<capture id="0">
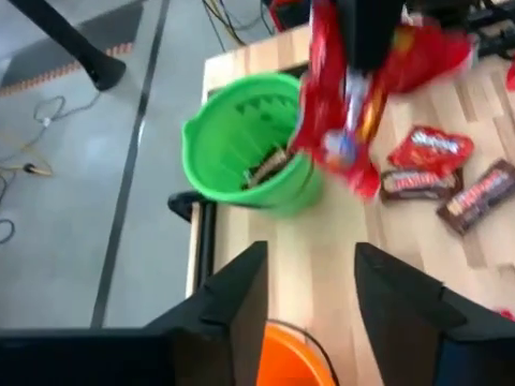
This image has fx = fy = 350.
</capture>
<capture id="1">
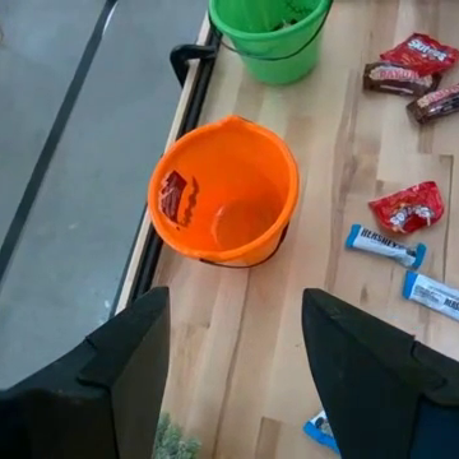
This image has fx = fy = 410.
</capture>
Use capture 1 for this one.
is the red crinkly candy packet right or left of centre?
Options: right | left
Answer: right
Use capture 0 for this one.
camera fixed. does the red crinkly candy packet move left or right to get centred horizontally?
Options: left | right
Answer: left
